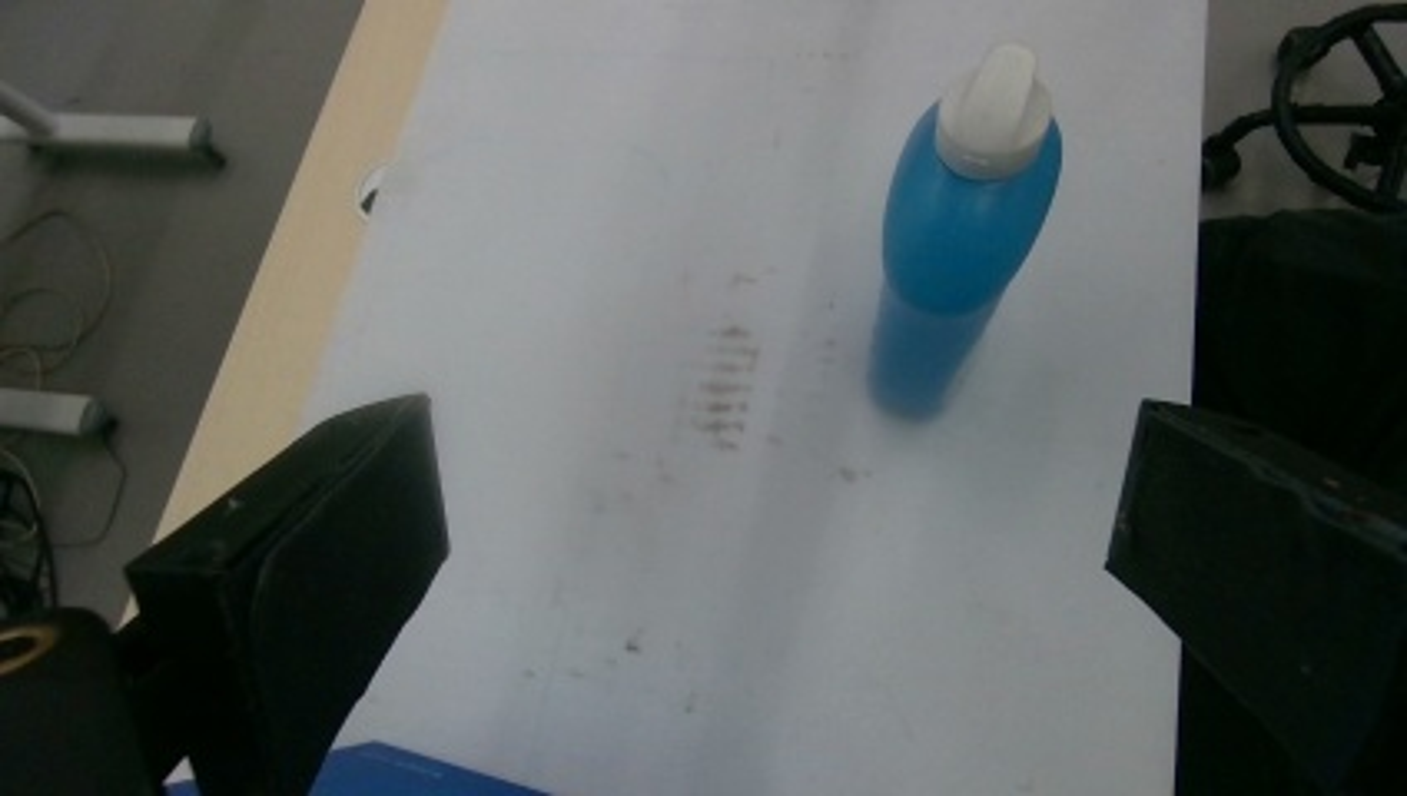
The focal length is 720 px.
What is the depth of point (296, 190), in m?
0.535
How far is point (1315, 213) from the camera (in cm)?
47.1
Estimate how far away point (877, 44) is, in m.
0.451
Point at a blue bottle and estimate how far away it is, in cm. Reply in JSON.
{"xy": [980, 160], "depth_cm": 21.6}
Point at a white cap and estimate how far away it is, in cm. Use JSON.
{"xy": [993, 107], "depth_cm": 20.8}
